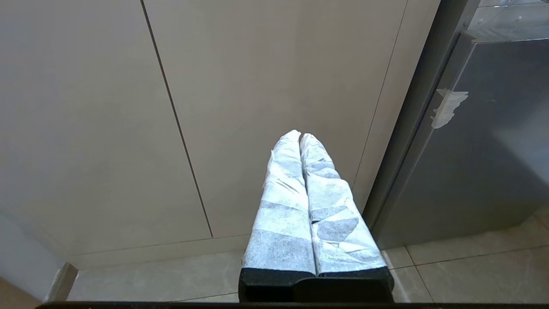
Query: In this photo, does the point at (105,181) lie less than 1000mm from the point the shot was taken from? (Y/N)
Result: Y.
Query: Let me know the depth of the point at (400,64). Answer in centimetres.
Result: About 60.5cm.
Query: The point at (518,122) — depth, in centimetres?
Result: About 65.4cm.
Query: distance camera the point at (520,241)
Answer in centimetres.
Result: About 106.6cm.
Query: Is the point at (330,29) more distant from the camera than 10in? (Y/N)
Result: Y.
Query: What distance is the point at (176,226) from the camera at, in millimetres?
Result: About 906mm.
